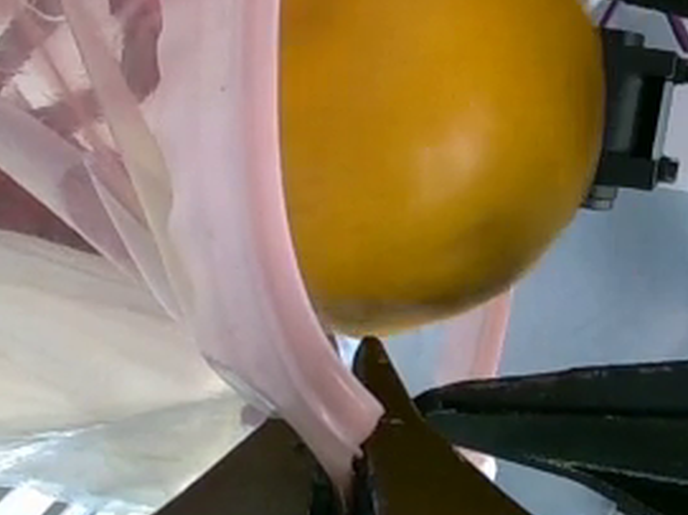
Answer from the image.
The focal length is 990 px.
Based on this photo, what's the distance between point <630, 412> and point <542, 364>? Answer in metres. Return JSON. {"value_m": 0.624}
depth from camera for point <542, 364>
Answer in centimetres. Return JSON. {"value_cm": 73.0}
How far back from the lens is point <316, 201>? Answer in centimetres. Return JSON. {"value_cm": 13.3}
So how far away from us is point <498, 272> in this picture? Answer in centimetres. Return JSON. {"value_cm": 14.5}
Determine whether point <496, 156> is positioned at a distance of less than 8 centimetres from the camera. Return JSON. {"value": false}
